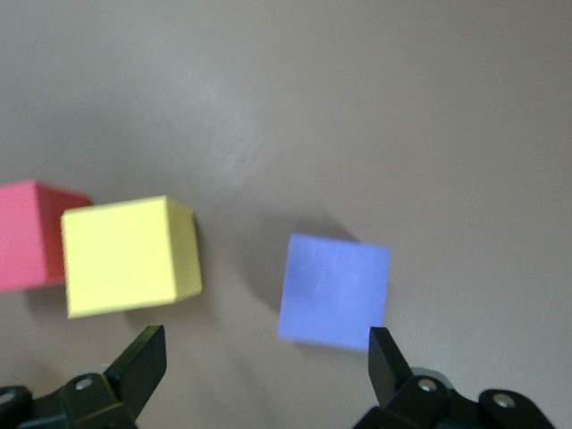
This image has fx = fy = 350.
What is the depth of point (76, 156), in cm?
26.8
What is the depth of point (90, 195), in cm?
26.5
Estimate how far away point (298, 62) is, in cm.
27.6
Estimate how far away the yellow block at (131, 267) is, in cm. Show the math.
True span ≈ 6.3 cm
Opposite edges: (122, 202), (137, 308)
Span in pixels = √((137 - 122)² + (308 - 202)²) = 107 px
Depth = focal length · true span / span in pixels = 350 · 6.3 / 107 = 20.6 cm
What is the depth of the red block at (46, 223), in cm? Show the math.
True span ≈ 6.3 cm
Opposite edges: (46, 184), (46, 285)
Span in pixels = 285 - 184 = 101 px
Depth = focal length · true span / span in pixels = 350 · 6.3 / 101 = 21.8 cm
